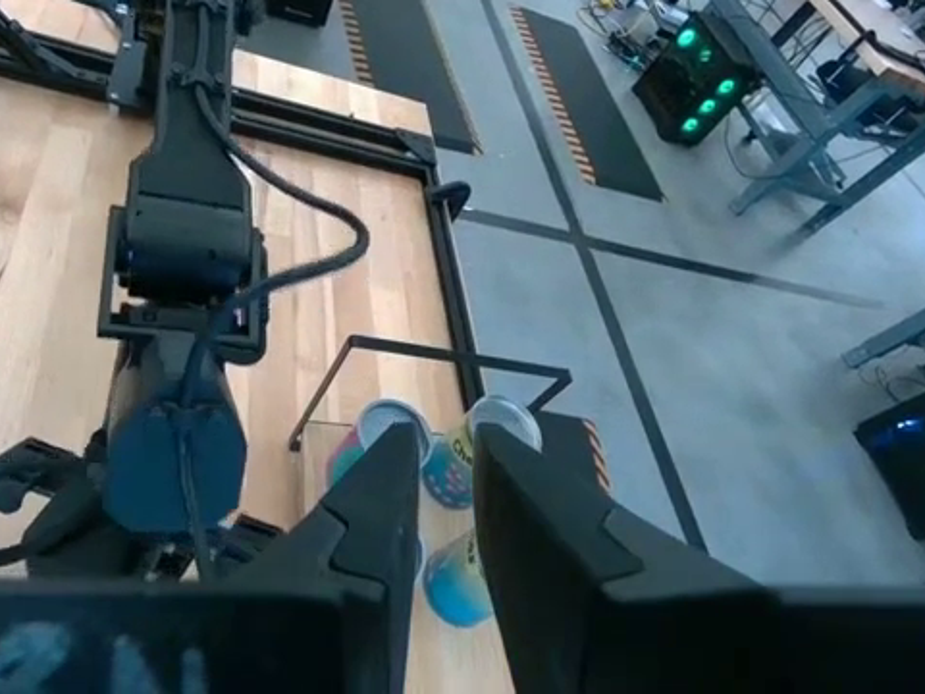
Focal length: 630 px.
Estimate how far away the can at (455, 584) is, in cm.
50.9
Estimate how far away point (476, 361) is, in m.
0.51
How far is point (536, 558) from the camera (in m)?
0.07
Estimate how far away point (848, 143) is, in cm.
357.8
